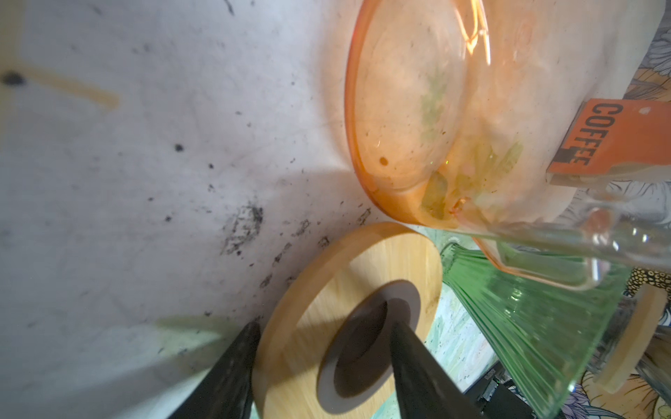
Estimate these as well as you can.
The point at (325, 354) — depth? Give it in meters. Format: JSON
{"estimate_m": 0.08}
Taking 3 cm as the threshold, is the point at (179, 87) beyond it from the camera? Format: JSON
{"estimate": true}
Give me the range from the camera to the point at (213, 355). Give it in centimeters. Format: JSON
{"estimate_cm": 9}
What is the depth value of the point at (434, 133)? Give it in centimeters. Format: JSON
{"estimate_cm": 13}
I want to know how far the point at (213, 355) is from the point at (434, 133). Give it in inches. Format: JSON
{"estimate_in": 6}
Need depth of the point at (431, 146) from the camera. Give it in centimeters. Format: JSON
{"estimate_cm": 13}
